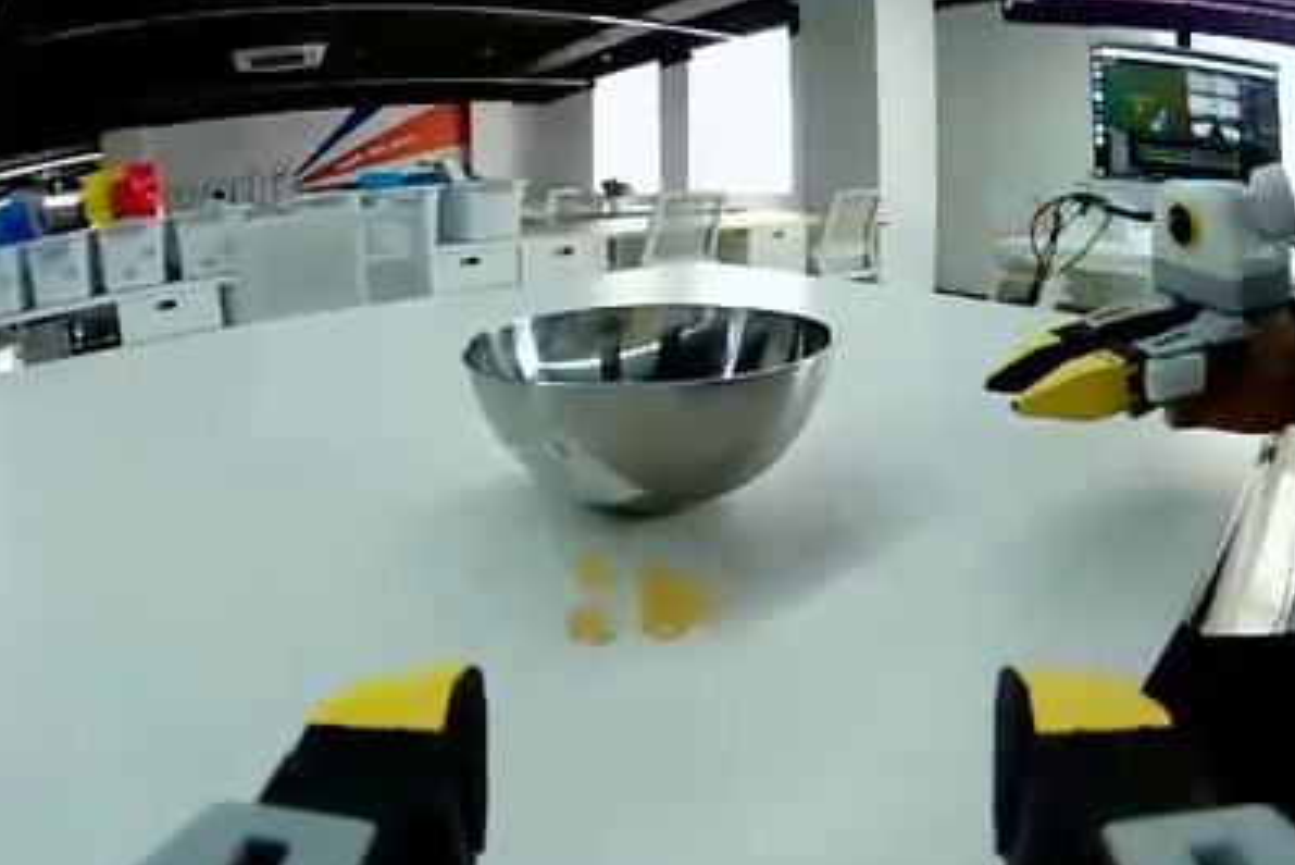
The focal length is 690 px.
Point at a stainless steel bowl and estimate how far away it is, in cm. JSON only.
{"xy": [637, 406], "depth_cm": 28.3}
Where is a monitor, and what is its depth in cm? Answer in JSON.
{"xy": [1172, 112], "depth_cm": 88.5}
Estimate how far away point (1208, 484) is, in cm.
35.7
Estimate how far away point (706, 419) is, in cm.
29.3
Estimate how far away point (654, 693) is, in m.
0.221
